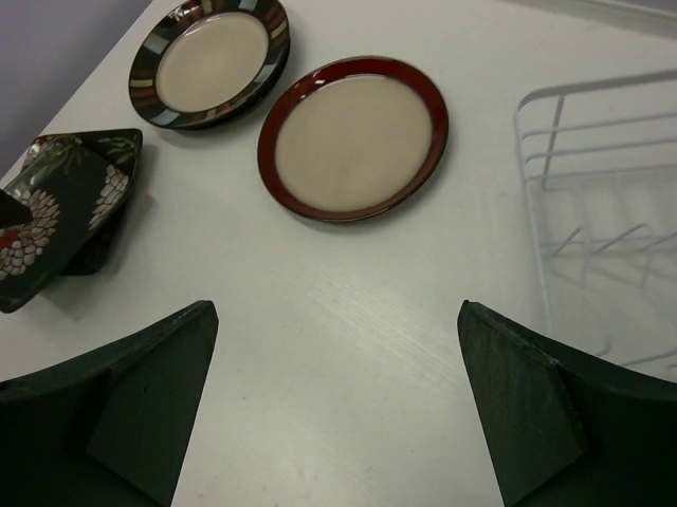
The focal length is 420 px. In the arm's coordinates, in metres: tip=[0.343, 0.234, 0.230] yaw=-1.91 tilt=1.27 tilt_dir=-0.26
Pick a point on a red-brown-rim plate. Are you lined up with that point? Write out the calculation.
Red-brown-rim plate: at (363, 66)
Where the gripper would land if it went straight down: (406, 378)
Gap right in the image ≈ -0.024 m
Gap up in the image ≈ 0.333 m
Image right, in the arm's axes = (cos(yaw), sin(yaw)) = (cos(-1.91), sin(-1.91)) = (-0.333, -0.943)
Image up, in the arm's axes = (-sin(yaw), cos(yaw)) = (0.943, -0.333)
Move = gap right · image right + gap up · image up = -0.024 · (-0.333, -0.943) + 0.333 · (0.943, -0.333) = (0.322, -0.088) m
Goal = tip + move = (0.343, 0.234) + (0.322, -0.088) = (0.665, 0.146) m
Length of the move = √(0.322² + (-0.088)²) = 0.334 m
Lined up (within 0.02 m)? 0.334 ≥ 0.02, so no
